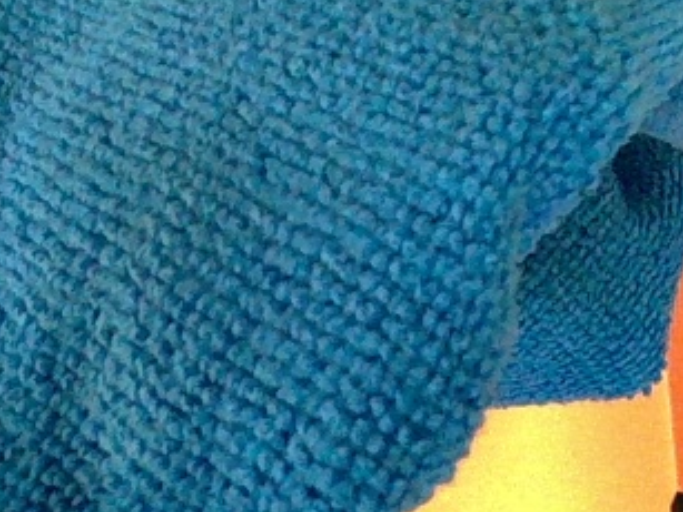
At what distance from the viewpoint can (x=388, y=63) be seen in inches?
2.97

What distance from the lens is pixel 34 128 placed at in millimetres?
78

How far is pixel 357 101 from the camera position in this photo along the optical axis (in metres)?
0.07

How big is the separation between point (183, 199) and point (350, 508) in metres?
0.03

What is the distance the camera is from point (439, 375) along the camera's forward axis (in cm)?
6.7

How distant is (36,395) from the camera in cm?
7.0

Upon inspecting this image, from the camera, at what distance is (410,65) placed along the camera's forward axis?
7.5cm

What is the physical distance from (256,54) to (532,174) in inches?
0.99

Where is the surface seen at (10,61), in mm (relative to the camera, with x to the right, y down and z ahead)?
(-32, -19, 83)

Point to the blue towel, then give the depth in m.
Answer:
(214, 277), 0.069 m

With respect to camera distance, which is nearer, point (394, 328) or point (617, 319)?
point (394, 328)

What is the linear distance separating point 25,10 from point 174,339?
4.0 centimetres

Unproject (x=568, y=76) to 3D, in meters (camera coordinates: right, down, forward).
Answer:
(0.018, -0.014, 0.074)

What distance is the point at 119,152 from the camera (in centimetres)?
7.4

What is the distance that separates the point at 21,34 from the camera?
0.276 ft

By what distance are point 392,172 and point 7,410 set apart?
0.04 meters

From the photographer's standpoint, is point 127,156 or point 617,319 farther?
point 617,319

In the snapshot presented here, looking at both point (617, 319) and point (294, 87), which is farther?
point (617, 319)
